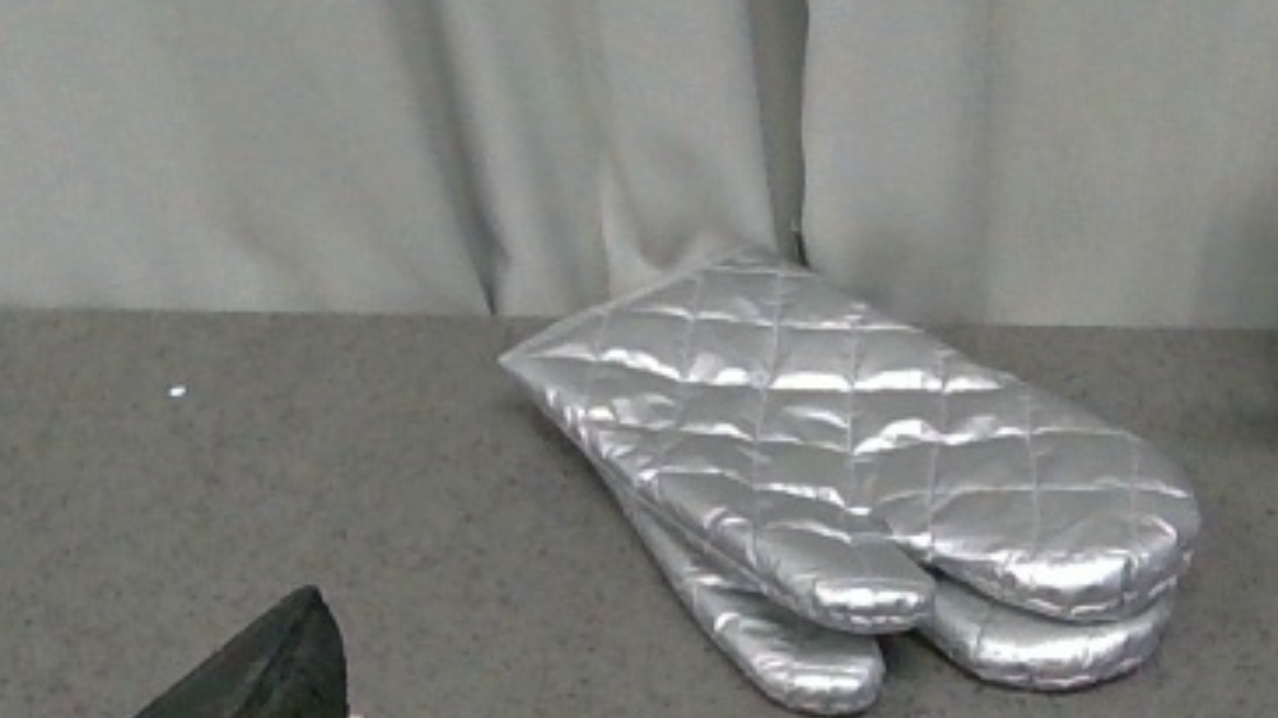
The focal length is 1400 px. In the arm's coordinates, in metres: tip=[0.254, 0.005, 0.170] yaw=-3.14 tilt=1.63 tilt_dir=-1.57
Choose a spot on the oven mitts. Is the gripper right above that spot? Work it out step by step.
Oven mitts: pixel (870, 488)
Where the gripper would land: below the image
Offset right in the image ≈ 0.031 m
Offset up in the image ≈ 0.368 m
Image right, in the arm's axes = (cos(yaw), sin(yaw)) = (cos(-3.14), sin(-3.14)) = (-1.000, -0.002)
Image up, in the arm's axes = (-sin(yaw), cos(yaw)) = (0.002, -1.000)
Move = offset right × image right + offset up × image up = 0.031 × (-1.000, -0.002) + 0.368 × (0.002, -1.000) = (-0.030, -0.368) m
Goal = tip + move = (0.254, 0.005) + (-0.030, -0.368) = (0.224, -0.363) m
Length of the move = √((-0.030)² + (-0.368)²) = 0.369 m
Lined up (within 0.02 m)? 0.369 ≥ 0.02, so no
